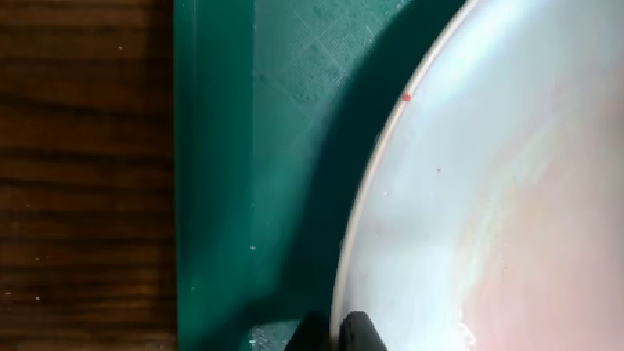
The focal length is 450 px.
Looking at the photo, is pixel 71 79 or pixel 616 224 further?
pixel 616 224

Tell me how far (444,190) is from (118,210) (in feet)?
0.239

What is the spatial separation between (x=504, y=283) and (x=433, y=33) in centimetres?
6.6

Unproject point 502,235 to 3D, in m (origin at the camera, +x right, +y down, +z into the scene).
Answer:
(0.049, 0.015, 0.112)

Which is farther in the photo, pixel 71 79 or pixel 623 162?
pixel 623 162

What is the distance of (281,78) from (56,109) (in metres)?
0.044

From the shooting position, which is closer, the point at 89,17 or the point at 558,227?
the point at 89,17

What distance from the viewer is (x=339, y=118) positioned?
9.9 cm

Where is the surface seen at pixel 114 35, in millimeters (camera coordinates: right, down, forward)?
(-38, -27, 89)

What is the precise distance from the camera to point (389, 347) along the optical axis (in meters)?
0.109

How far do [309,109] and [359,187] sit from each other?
0.021 meters

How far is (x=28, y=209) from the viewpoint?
0.091 metres

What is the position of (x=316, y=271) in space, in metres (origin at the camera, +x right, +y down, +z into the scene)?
(0.001, 0.023, 0.107)

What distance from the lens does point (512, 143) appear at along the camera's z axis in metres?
0.108

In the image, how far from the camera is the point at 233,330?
0.344 feet

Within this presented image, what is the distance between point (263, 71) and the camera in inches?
3.70

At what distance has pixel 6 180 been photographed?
89 millimetres

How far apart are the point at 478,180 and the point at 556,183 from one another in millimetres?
23

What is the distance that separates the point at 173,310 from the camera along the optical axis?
10.1 cm

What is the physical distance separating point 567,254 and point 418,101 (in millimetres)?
62

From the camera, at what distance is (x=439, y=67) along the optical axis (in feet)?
0.325
